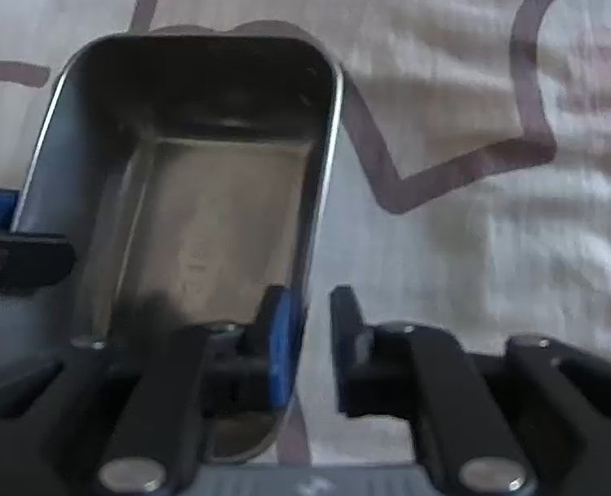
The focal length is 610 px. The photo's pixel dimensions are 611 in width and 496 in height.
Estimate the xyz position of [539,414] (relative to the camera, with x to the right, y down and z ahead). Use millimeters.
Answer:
(32, 24, 77)

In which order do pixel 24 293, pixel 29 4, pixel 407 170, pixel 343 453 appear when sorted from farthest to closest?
pixel 29 4, pixel 407 170, pixel 343 453, pixel 24 293

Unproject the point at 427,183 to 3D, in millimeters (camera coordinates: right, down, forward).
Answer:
(45, -23, 220)

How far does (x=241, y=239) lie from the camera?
0.215 m

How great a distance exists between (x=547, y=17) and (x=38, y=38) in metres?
0.248

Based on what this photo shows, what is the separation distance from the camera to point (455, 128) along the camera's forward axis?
0.733 feet

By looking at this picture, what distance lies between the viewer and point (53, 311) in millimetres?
186

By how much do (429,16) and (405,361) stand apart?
188 mm

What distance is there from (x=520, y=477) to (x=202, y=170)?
176mm

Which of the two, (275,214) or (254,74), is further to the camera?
(275,214)

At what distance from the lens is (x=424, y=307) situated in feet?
0.683

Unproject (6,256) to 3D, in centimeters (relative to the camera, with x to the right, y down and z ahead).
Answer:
(-9.1, 0.5, 16.9)

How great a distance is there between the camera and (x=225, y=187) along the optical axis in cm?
21.7

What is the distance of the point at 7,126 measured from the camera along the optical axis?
266 millimetres

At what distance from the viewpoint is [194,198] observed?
0.710 feet

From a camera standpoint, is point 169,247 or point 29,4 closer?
point 169,247

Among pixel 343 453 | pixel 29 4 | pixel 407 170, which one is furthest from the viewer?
pixel 29 4

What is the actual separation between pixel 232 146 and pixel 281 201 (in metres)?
0.027

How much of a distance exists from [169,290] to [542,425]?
0.153 m

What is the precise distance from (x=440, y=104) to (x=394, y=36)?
1.48 inches

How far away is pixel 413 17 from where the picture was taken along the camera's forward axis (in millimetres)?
241

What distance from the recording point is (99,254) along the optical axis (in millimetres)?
204
